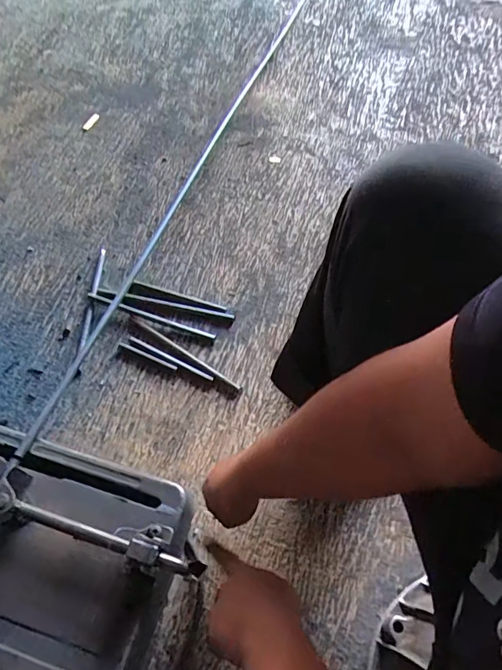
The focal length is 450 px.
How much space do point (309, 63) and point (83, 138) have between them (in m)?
0.662

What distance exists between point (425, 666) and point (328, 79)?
50.23 inches

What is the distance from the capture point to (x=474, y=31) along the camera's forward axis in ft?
4.605

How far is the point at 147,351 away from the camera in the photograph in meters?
0.777

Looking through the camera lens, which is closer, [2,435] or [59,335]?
[2,435]

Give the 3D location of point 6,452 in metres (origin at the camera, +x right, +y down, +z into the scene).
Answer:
(-0.333, 0.160, 0.620)

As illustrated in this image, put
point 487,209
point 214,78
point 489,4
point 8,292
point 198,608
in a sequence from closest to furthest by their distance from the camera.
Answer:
point 487,209 < point 198,608 < point 8,292 < point 214,78 < point 489,4

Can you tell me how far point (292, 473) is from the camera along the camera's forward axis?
384 mm

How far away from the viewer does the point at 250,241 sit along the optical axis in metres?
0.921

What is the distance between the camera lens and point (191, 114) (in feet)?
3.659

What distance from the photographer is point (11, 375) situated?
0.758m

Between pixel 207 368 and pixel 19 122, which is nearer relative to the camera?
pixel 207 368

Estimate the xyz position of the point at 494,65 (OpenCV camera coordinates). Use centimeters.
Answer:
(67.6, -74.6, 126.2)

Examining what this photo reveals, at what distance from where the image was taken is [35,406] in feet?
2.399

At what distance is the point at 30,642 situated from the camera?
20.39 inches

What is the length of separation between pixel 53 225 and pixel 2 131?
1.169 ft

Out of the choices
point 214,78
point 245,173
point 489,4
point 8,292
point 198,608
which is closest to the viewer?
point 198,608

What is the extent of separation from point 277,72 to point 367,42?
317 millimetres

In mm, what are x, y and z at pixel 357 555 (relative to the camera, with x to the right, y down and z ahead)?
(148, 306, 633)

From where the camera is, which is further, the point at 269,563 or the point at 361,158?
the point at 361,158

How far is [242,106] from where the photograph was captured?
1.121 metres

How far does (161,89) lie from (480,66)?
0.881 m

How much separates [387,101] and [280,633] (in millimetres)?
1234
